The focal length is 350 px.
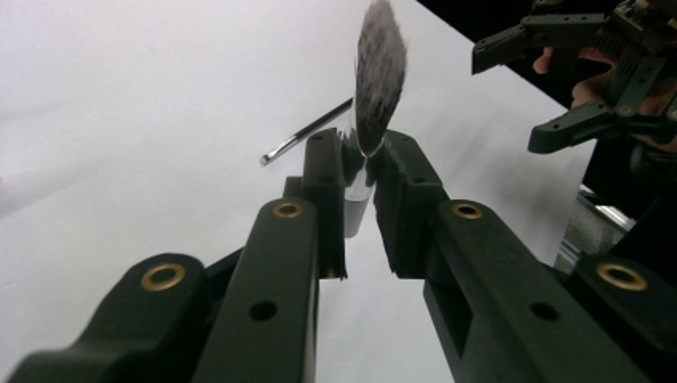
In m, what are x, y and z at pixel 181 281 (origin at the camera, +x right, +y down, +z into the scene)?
(-0.028, 0.016, 0.061)

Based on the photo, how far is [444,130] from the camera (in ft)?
1.158

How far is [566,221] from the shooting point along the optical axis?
1.104 feet

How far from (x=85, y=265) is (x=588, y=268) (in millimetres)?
215

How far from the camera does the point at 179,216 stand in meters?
0.212

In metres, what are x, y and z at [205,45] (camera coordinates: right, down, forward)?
(-0.118, -0.130, 0.306)

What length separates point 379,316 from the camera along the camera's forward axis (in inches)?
8.59

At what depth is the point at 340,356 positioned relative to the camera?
0.197 m

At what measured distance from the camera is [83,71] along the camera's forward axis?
0.815 feet

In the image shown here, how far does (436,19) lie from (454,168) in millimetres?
292

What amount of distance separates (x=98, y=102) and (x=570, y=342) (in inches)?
11.28

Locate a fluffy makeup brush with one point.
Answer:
(379, 72)

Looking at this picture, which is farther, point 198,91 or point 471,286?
point 198,91

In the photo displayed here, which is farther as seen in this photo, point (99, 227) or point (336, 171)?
point (99, 227)

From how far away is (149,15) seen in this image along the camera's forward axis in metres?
0.303

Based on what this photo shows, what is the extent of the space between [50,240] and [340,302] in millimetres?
163

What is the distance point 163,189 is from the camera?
0.219m
